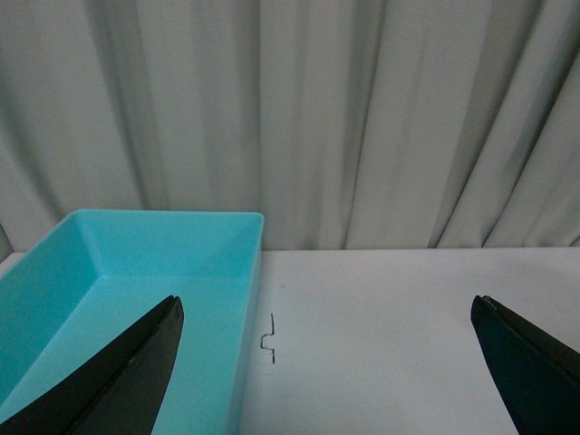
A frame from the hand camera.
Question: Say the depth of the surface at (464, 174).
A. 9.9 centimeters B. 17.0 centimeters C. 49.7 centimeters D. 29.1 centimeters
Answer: C

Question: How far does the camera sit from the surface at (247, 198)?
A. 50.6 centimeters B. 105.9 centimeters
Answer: A

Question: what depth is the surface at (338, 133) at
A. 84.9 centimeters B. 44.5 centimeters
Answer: B

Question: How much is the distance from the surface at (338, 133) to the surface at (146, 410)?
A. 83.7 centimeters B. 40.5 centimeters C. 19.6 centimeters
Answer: B

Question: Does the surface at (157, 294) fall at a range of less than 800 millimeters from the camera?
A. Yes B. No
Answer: A

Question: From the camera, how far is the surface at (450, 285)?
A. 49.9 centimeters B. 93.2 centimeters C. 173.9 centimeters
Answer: A

